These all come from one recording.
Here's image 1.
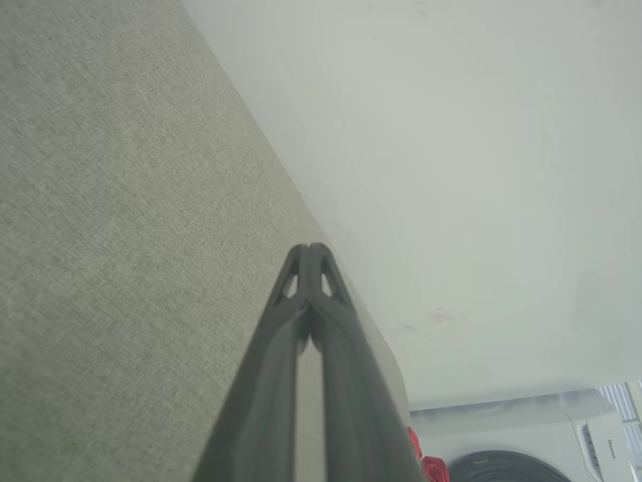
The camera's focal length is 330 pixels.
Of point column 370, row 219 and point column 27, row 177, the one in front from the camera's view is point column 27, row 177.
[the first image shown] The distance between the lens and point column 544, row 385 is 101.4 cm.
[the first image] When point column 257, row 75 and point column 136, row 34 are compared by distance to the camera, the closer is point column 136, row 34.
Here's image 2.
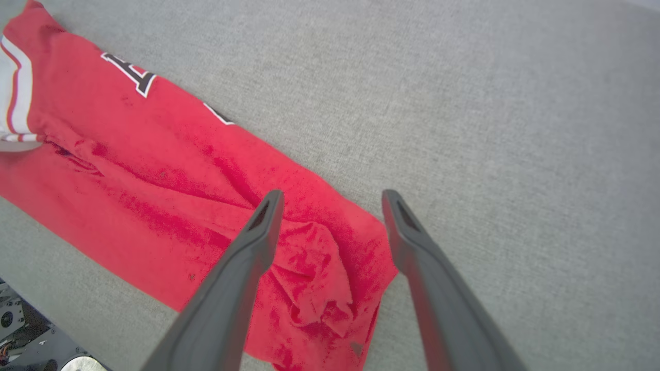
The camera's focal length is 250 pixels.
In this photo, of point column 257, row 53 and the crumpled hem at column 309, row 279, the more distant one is point column 257, row 53.
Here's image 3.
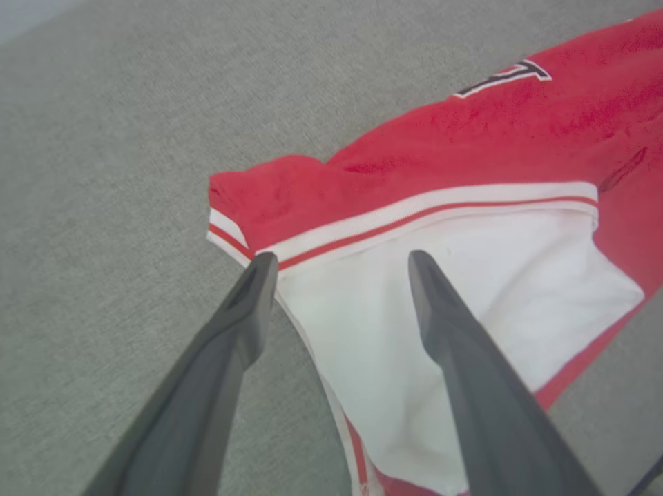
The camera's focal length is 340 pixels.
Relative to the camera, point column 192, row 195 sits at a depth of 19.2 cm.
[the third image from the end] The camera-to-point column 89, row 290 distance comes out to 15.5 cm.
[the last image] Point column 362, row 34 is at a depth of 22.3 cm.
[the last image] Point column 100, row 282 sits 18.0 cm from the camera.
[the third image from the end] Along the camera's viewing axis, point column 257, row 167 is 33.1 cm out.
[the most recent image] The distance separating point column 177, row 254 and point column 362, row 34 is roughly 18.7 cm.
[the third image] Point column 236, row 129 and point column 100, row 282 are 11.2 cm apart.
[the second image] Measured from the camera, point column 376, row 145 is 18.3 cm away.
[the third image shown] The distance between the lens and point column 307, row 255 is 16.6 cm.
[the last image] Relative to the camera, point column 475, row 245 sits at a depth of 16.2 cm.
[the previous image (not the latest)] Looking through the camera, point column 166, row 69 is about 21.8 cm away.
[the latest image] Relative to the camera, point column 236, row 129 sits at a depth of 20.4 cm.
